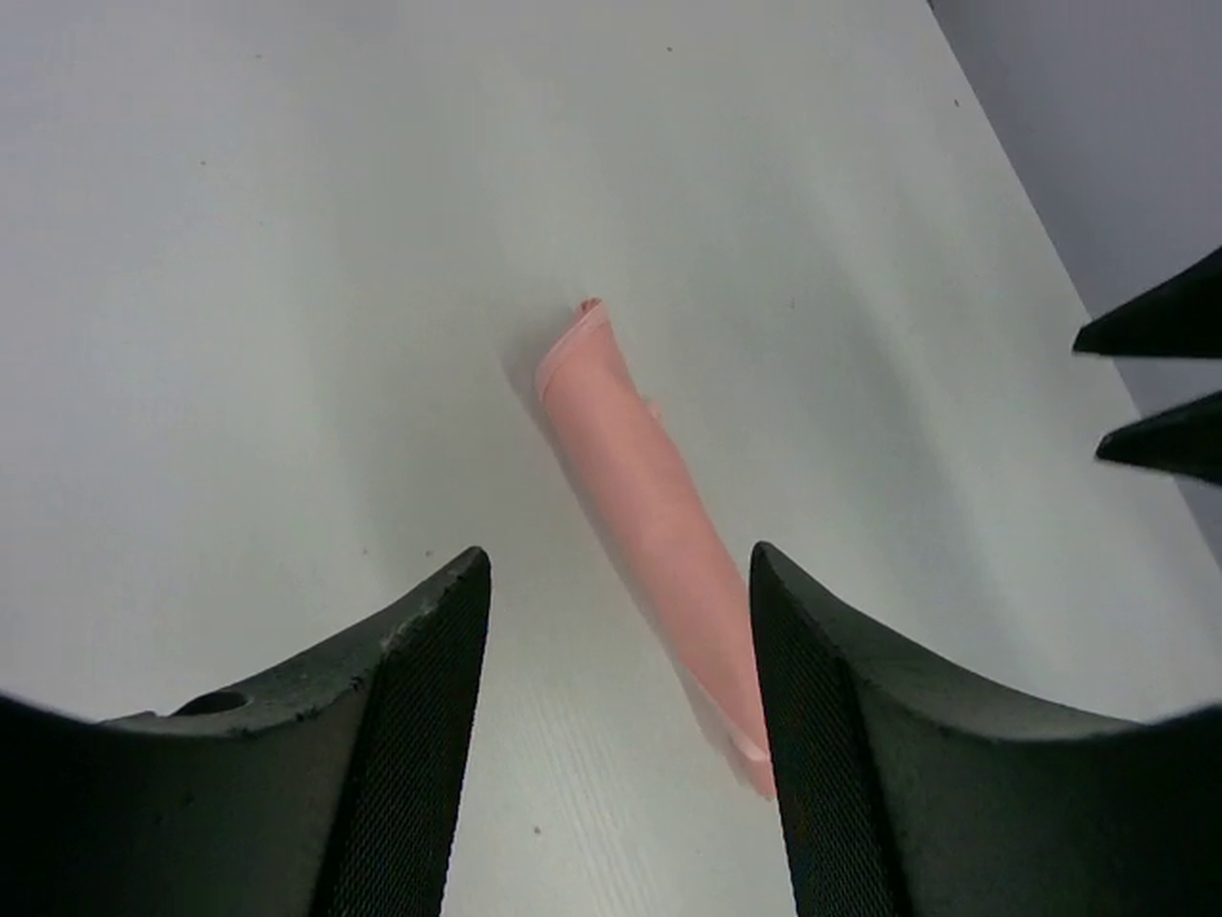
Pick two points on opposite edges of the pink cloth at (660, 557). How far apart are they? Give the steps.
Actual span ~ 4.6 cm
Opposite edges: (632, 572), (712, 531)
Apparent span = sqrt((712 - 632)**2 + (572 - 531)**2) = 90 px
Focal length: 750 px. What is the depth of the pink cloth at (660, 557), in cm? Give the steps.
Depth = focal length * actual span / apparent span = 750 * 4.6 / 90 = 38.3 cm
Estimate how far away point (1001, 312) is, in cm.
56.1
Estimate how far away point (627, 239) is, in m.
0.449
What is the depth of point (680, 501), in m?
0.380
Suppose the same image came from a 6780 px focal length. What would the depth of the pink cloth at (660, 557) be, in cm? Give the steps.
Depth = focal length * actual span / apparent span = 6780 * 4.6 / 90 = 346.5 cm
